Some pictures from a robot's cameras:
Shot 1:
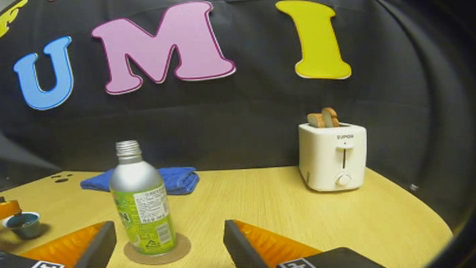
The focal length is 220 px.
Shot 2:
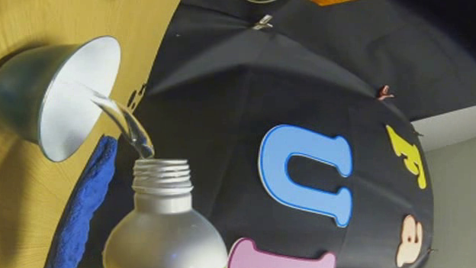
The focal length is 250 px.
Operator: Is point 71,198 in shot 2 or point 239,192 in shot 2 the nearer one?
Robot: point 71,198 in shot 2
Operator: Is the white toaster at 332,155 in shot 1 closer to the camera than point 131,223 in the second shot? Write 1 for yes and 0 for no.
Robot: 0
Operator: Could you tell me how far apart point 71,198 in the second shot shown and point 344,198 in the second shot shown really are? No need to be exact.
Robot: 0.61 metres
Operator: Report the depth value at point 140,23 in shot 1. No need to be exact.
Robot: 0.49 metres
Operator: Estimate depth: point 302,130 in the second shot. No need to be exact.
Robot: 0.56 metres
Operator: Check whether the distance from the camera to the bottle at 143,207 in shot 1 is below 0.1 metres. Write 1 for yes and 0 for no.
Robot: 0
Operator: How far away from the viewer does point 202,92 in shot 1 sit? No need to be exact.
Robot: 0.56 metres
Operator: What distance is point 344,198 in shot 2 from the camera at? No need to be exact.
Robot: 0.57 metres
